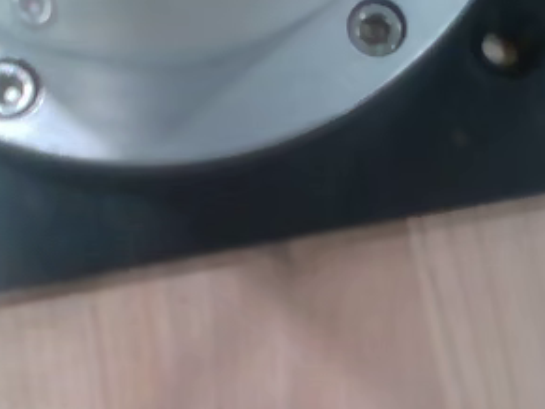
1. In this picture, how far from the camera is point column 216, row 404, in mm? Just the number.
176
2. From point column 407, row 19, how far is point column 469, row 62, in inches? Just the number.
0.4
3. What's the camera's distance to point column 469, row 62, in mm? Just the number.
164
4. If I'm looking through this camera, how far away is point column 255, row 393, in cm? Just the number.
17.6
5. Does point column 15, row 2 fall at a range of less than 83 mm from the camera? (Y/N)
N
